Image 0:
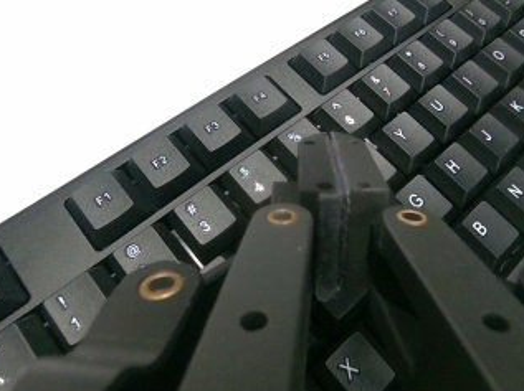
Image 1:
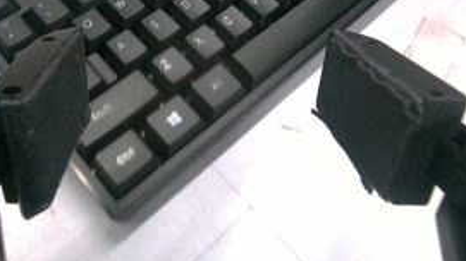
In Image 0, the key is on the left.
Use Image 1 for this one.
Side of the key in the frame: left.
